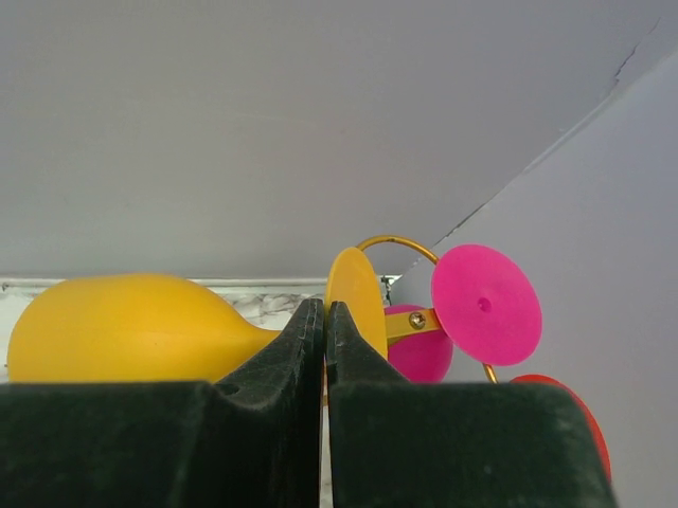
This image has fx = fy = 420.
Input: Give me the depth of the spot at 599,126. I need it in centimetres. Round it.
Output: It's roughly 38 cm from the lens.
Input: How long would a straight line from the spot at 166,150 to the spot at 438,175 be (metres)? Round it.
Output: The distance is about 0.26 m.
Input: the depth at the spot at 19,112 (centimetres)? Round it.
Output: Somewhere near 27 cm.
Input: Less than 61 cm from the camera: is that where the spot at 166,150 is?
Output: Yep.
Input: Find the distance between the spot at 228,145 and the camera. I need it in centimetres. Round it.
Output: Roughly 33 cm from the viewpoint.
